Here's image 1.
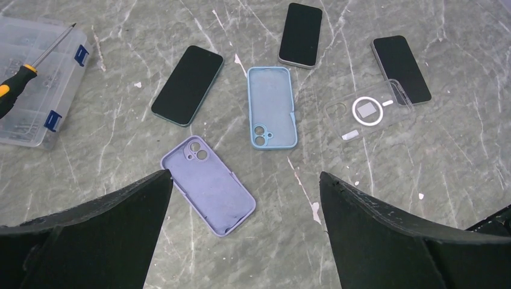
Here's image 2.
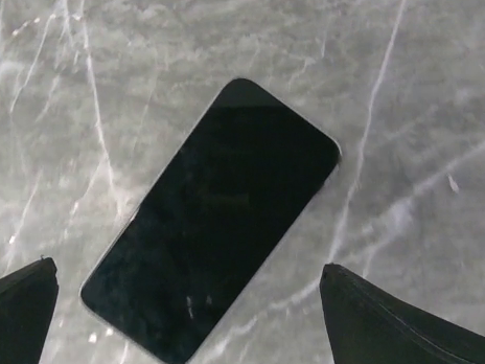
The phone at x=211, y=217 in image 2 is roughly 7.0cm across.
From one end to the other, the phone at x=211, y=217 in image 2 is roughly 14.8cm.
